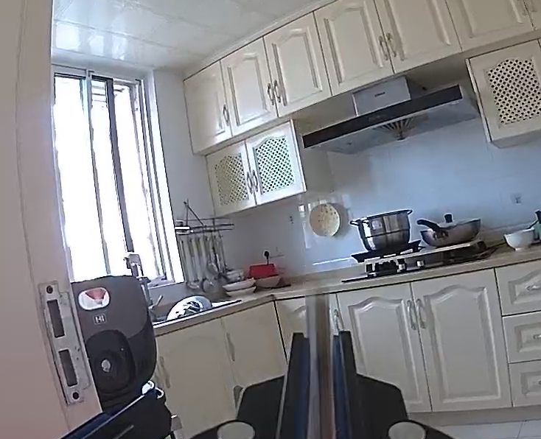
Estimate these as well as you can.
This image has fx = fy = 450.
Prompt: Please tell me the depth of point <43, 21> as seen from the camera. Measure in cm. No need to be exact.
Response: roughly 52 centimeters

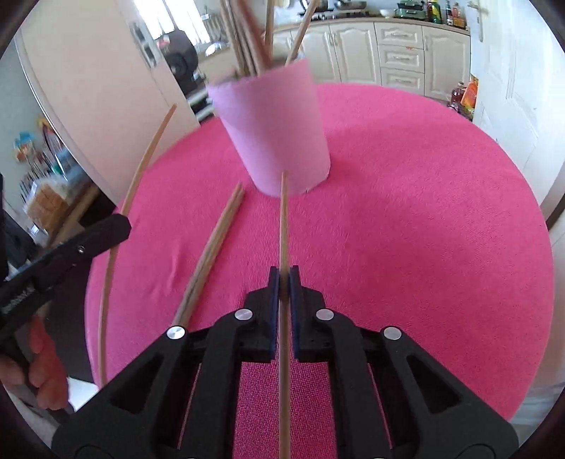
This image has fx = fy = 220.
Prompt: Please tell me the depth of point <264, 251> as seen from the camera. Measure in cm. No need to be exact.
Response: roughly 17 centimeters

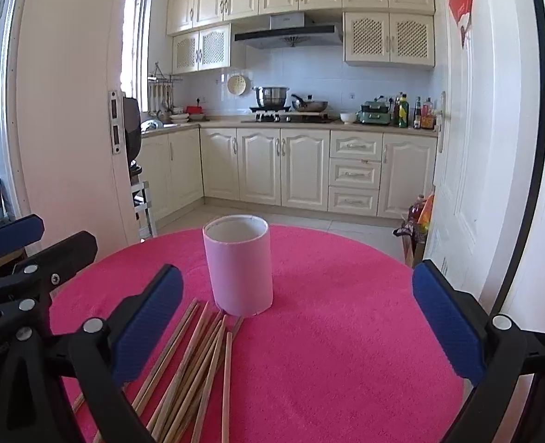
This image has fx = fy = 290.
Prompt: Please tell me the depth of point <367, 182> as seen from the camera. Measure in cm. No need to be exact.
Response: roughly 209 centimeters

